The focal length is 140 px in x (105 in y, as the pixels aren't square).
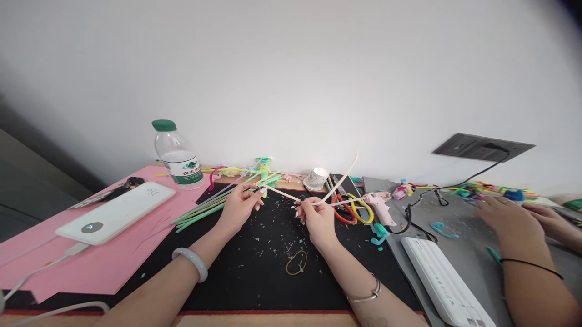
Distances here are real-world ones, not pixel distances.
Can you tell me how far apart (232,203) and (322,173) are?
263 mm

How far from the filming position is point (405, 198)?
0.470m

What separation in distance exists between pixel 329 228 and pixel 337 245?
0.034 metres

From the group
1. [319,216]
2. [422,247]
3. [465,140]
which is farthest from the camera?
[465,140]

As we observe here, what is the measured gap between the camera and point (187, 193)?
1.193 ft

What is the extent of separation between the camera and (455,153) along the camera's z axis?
0.442 metres

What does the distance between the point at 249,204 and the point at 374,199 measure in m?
0.336

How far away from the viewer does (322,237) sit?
0.252m

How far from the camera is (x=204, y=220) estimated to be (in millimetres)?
319

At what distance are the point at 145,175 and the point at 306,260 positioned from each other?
19.49 inches

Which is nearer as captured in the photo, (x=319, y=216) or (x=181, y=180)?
(x=319, y=216)

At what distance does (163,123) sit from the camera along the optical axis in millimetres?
255

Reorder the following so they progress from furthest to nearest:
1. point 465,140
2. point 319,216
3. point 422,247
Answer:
point 465,140 > point 422,247 > point 319,216

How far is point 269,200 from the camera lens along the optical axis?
0.390 metres

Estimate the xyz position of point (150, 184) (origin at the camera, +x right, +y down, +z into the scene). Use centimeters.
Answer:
(-31.8, 6.4, 32.6)

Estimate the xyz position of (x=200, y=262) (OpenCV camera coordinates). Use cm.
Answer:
(-12.9, 18.7, 20.4)

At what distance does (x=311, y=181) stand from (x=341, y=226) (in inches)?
6.70

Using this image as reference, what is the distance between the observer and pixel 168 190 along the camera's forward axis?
1.100ft

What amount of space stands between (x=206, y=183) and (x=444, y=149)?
0.718 meters

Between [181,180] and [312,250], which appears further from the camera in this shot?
[181,180]

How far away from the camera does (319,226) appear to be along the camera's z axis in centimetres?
26.3

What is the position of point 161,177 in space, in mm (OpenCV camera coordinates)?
(-352, 51, 391)
